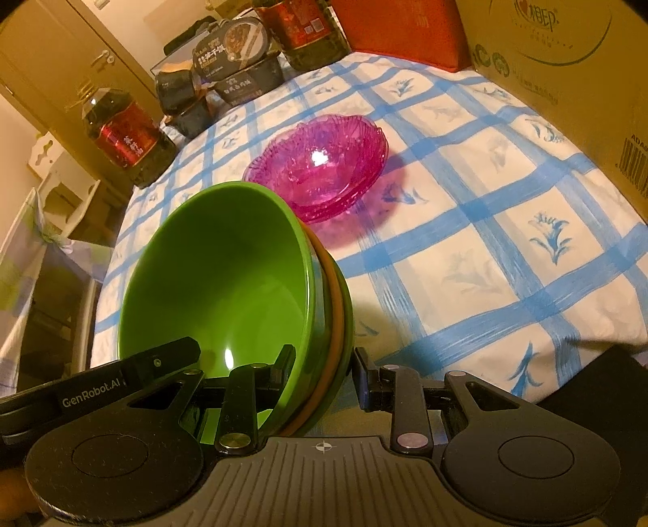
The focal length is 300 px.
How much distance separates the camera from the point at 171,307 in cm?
17.8

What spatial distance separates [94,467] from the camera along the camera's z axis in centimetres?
3.8

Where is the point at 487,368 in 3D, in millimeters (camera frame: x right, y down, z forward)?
(125, 67, 200)

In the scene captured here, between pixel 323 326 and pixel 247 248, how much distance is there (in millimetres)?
87

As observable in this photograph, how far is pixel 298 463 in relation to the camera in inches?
2.01

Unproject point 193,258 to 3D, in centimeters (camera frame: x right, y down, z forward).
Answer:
(-8.0, -1.4, 17.6)

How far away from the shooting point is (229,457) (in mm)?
53

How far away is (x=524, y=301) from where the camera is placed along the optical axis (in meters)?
0.213

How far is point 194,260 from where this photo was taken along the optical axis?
0.177m

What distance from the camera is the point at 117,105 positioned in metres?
0.508

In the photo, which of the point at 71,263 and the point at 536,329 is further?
the point at 71,263

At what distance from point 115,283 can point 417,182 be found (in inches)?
22.67

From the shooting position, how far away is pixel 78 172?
1.284 m

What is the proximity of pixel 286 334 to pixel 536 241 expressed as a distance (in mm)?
237

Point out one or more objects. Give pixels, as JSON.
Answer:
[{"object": "pink glass plates", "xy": [320, 166]}]

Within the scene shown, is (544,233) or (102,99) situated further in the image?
(102,99)

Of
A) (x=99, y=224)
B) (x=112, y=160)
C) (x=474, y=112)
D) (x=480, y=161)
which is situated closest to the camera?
(x=480, y=161)
